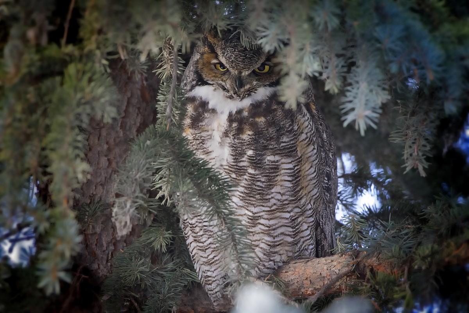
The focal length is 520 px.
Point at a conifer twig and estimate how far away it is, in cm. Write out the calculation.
Pixel: (172, 86)
Edges: (167, 129), (175, 41)
Size in the image = √((175 − 167)² + (129 − 41)²) = 88 px
True size ≈ 15.0 cm
Distance from the camera = focal length × true size ÷ size in the image = 520 × 15.0 ÷ 88 = 88.6 cm
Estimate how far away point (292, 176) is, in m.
1.114
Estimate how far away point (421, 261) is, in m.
0.851
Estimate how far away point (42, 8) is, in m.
0.694
